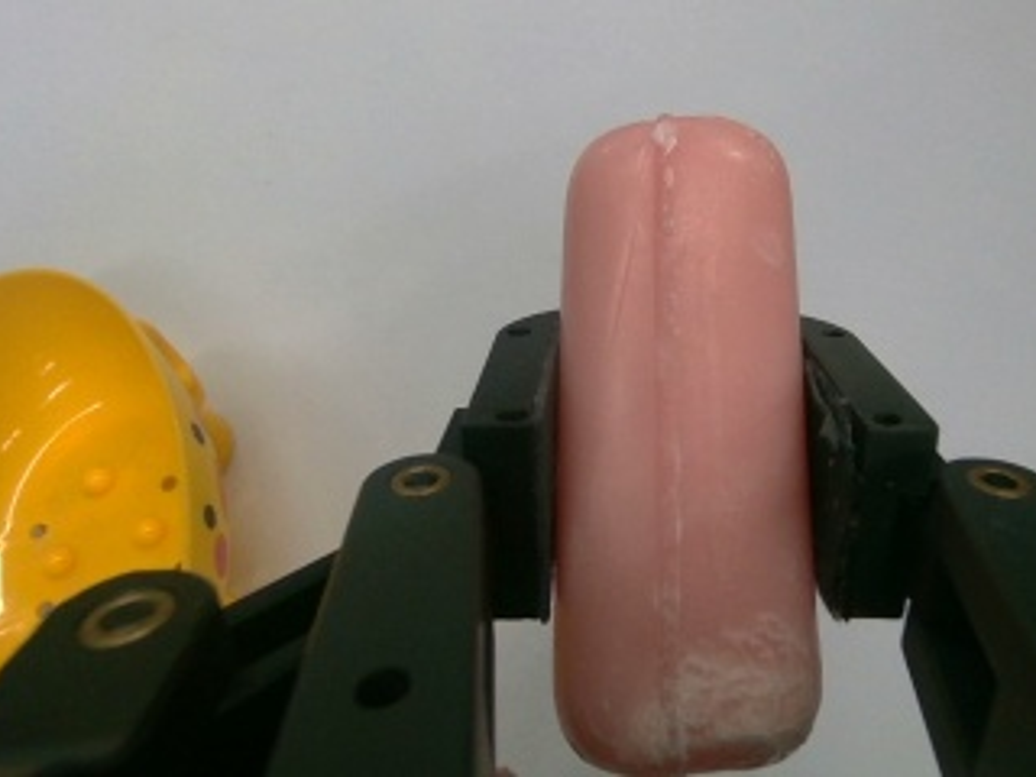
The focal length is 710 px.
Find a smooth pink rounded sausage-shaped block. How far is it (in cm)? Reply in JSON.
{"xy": [684, 610], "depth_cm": 8.0}
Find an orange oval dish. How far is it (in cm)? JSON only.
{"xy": [82, 441], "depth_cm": 18.4}
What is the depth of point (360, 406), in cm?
22.1
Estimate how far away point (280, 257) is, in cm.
23.9
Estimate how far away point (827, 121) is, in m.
0.28
